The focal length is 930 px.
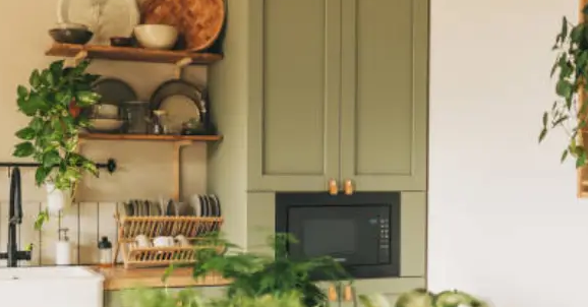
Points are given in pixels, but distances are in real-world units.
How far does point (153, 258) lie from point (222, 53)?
0.97 m

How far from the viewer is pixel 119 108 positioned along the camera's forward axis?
414 centimetres

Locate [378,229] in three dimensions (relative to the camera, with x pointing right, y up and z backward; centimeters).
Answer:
(38, -34, -415)

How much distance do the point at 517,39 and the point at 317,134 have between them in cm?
96

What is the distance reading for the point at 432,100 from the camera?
13.7 ft

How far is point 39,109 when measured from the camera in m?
3.78

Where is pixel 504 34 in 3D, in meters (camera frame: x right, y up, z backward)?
(0.80, 0.45, -3.57)

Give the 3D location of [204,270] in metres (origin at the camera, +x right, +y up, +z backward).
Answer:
(-0.19, -0.25, -1.97)

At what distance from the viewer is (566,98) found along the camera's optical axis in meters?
2.99

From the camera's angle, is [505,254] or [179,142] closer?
[505,254]

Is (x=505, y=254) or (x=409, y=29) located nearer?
(x=505, y=254)

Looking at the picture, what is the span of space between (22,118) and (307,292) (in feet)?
7.42

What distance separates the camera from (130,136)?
12.9 feet

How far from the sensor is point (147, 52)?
13.1ft

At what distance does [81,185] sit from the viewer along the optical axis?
13.6 ft

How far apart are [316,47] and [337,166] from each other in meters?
0.52

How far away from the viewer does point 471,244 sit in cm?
382

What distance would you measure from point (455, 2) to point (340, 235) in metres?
1.11

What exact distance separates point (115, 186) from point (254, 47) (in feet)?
3.09

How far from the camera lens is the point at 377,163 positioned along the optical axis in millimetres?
4126
